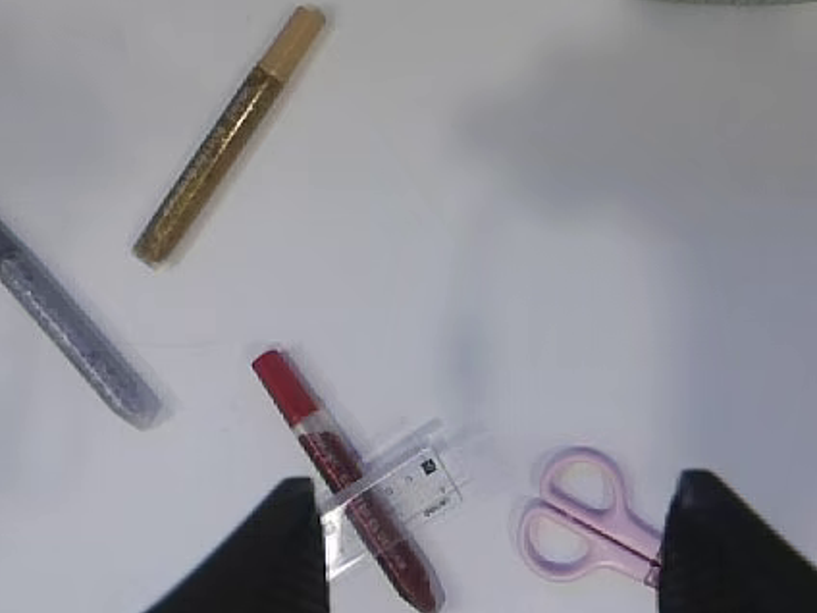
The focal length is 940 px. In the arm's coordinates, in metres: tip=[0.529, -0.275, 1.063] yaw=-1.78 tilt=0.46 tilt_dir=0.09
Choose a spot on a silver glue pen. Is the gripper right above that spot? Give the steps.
Silver glue pen: at (33, 286)
Where the gripper would land: (569, 371)
Offset right in the image ≈ -0.234 m
Offset up in the image ≈ 0.036 m
Image right, in the arm's axes = (cos(yaw), sin(yaw)) = (cos(-1.78), sin(-1.78)) = (-0.208, -0.978)
Image up, in the arm's axes = (-sin(yaw), cos(yaw)) = (0.978, -0.208)
Move = offset right × image right + offset up × image up = -0.234 × (-0.208, -0.978) + 0.036 × (0.978, -0.208) = (0.084, 0.221) m
Goal = tip + move = (0.529, -0.275) + (0.084, 0.221) = (0.613, -0.054) m
Distance to move = √(0.084² + 0.221²) = 0.236 m
Lined up (within 0.02 m)? 0.236 ≥ 0.02, so no
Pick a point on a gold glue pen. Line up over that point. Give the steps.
Gold glue pen: at (259, 89)
Where the gripper would land: (569, 371)
Offset right in the image ≈ -0.133 m
Offset up in the image ≈ 0.121 m
Image right, in the arm's axes = (cos(yaw), sin(yaw)) = (cos(-1.78), sin(-1.78)) = (-0.208, -0.978)
Image up, in the arm's axes = (-sin(yaw), cos(yaw)) = (0.978, -0.208)
Move = offset right × image right + offset up × image up = -0.133 × (-0.208, -0.978) + 0.121 × (0.978, -0.208) = (0.146, 0.105) m
Goal = tip + move = (0.529, -0.275) + (0.146, 0.105) = (0.675, -0.170) m
Distance to move = √(0.146² + 0.105²) = 0.180 m
Lined up before the move (within 0.02 m)? 0.180 ≥ 0.02, so no
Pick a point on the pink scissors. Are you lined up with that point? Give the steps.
Pink scissors: at (623, 546)
Where the gripper would land: (569, 371)
Offset right in the image ≈ 0.022 m
Offset up in the image ≈ -0.070 m
Image right, in the arm's axes = (cos(yaw), sin(yaw)) = (cos(-1.78), sin(-1.78)) = (-0.208, -0.978)
Image up, in the arm's axes = (-sin(yaw), cos(yaw)) = (0.978, -0.208)
Move = offset right × image right + offset up × image up = 0.022 × (-0.208, -0.978) + (-0.070) × (0.978, -0.208) = (-0.073, -0.007) m
Goal = tip + move = (0.529, -0.275) + (-0.073, -0.007) = (0.456, -0.282) m
Distance to move = √((-0.073)² + (-0.007)²) = 0.073 m
Lined up (within 0.02 m)? 0.073 ≥ 0.02, so no
